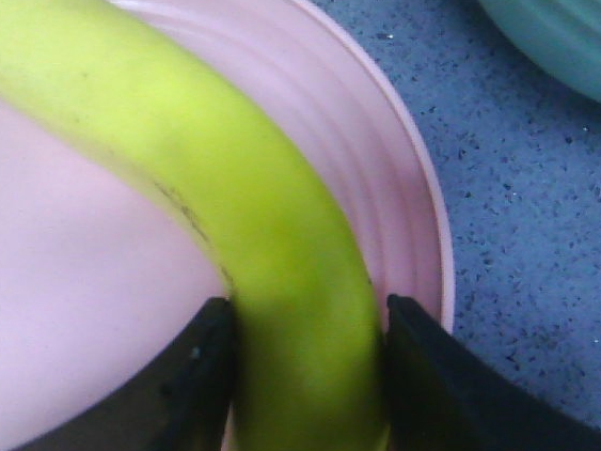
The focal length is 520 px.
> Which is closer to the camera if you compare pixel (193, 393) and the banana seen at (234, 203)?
Pixel (193, 393), it seems.
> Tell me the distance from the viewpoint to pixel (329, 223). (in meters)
It's about 0.112 m away.
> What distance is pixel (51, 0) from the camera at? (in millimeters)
That's 123 mm.
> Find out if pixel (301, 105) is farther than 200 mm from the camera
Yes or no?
No.
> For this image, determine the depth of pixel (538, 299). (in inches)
Around 6.5 in.
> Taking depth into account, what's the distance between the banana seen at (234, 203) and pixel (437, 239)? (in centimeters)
Around 6.1 cm, point to point.
